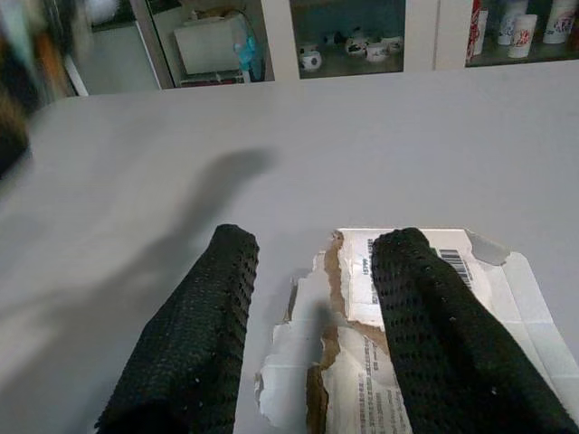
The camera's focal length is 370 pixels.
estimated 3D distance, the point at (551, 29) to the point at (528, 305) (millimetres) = 840
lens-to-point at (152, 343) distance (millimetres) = 60
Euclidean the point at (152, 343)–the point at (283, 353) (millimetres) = 93
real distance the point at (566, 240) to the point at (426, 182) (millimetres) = 89
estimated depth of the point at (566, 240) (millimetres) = 193
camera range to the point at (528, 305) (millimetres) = 166
